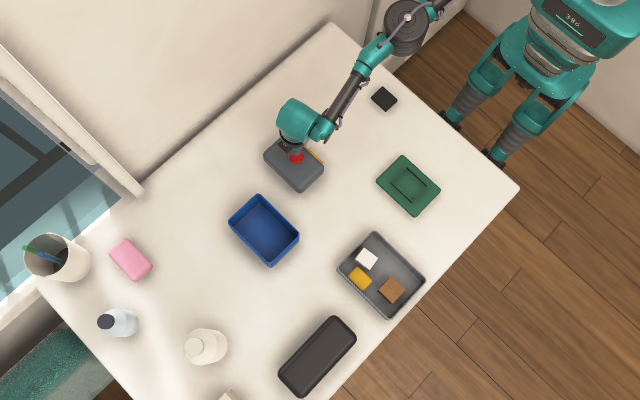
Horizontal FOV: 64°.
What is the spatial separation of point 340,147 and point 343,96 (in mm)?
256

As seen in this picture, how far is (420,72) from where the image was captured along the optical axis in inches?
90.86

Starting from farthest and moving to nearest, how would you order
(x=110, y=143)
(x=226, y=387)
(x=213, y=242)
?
(x=213, y=242) → (x=226, y=387) → (x=110, y=143)

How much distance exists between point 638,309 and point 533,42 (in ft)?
4.585

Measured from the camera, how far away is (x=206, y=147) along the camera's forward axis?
126.6 cm

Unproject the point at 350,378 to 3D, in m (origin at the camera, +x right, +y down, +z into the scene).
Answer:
(0.116, 0.677, 1.943)

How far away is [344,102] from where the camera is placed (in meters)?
1.040

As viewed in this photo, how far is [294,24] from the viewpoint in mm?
1281

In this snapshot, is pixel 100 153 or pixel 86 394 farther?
pixel 86 394

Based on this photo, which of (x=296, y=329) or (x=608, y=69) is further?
(x=608, y=69)

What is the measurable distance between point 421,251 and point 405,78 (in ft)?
4.181

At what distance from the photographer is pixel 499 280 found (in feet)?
6.790

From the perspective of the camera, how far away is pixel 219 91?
48.76 inches

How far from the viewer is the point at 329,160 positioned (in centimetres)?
127.1

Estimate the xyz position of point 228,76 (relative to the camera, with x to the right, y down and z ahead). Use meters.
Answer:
(-0.218, -0.294, 1.218)

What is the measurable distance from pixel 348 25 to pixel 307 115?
2.165 feet

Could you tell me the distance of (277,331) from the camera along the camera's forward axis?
1156 millimetres

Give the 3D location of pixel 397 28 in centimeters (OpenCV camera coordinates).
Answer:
(15.2, -33.6, 100.3)

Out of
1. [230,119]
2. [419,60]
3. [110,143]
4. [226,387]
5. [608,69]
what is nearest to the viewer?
[110,143]

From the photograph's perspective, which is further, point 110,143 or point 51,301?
point 51,301

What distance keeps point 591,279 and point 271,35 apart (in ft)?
5.440

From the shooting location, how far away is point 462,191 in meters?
1.265

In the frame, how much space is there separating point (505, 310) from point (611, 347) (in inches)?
17.11
